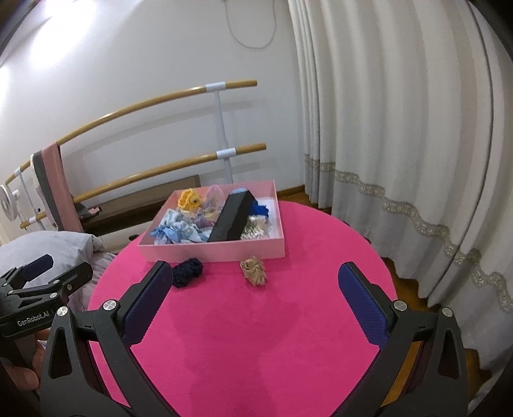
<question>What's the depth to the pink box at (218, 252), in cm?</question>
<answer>34.3 centimetres</answer>
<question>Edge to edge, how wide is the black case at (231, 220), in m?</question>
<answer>0.058 metres</answer>
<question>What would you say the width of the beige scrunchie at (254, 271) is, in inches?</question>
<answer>1.4 inches</answer>
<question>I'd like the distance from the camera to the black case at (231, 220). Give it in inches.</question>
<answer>14.7 inches</answer>
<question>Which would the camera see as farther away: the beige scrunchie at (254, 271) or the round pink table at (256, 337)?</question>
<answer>the beige scrunchie</answer>
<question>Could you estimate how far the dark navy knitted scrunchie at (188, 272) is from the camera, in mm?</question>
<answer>314 millimetres</answer>
